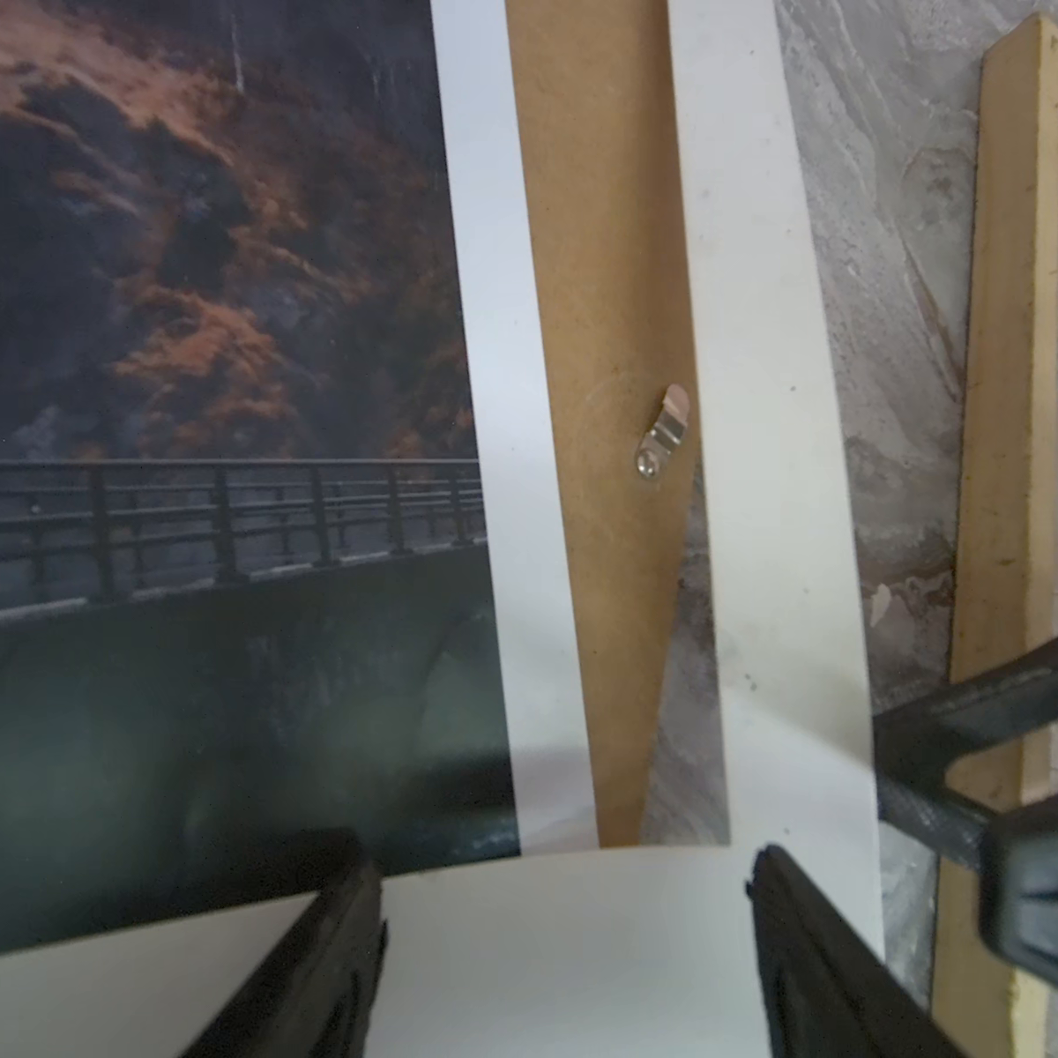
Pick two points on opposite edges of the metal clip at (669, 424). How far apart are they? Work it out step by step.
Actual size: about 2.4 cm
Opposite edges: (644, 477), (686, 390)
Apparent size = sqrt((686 - 644)^2 + (477 - 390)^2) = 97 px
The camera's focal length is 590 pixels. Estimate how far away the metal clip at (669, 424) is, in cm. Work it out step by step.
Depth = focal length * actual size / apparent size = 590 * 2.4 / 97 = 14.6 cm
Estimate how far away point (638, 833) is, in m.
0.126
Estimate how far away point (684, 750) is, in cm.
13.4
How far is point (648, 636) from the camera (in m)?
0.132
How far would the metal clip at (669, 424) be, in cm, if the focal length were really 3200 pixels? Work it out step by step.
Depth = focal length * actual size / apparent size = 3200 * 2.4 / 97 = 79.2 cm
